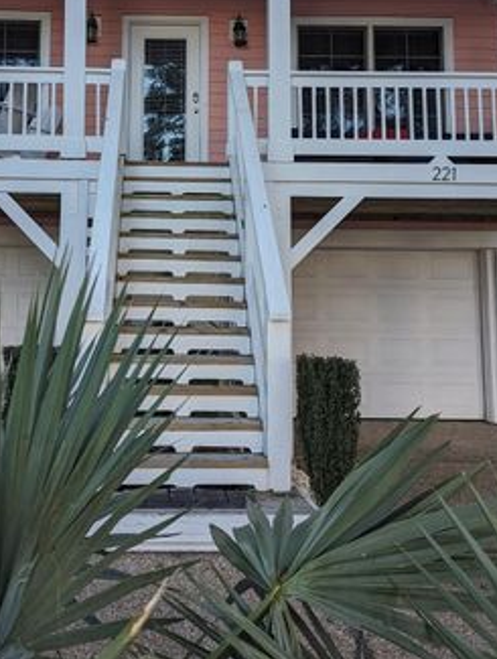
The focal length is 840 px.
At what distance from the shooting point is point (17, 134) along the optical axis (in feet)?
24.8

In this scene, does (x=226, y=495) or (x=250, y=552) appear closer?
(x=250, y=552)

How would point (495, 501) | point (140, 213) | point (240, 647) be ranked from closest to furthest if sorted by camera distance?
point (240, 647)
point (495, 501)
point (140, 213)

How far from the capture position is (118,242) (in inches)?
261

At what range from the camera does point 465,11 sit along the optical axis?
379 inches

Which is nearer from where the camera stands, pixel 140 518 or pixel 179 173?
pixel 140 518

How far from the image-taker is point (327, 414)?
20.1 ft

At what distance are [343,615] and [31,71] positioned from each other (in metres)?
6.78

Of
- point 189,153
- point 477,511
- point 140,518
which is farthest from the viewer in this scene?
point 189,153

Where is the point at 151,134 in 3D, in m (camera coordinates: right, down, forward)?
(-1.12, -2.25, 9.52)

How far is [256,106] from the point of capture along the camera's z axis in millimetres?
8933

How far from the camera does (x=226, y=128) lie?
30.6 ft

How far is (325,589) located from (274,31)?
21.6 ft

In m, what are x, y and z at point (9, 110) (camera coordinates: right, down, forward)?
(-2.23, -2.03, 7.54)

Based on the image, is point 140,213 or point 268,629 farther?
point 140,213

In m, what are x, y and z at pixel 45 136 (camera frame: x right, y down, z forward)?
(-1.83, -1.73, 7.34)

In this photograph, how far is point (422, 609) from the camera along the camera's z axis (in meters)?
1.61

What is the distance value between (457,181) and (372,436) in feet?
8.51

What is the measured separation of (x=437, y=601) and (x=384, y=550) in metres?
0.14

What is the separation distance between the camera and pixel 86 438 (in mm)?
1569

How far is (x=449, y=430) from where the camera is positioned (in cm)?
887

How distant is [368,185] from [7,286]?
13.9 feet

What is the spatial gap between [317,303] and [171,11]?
12.4 ft
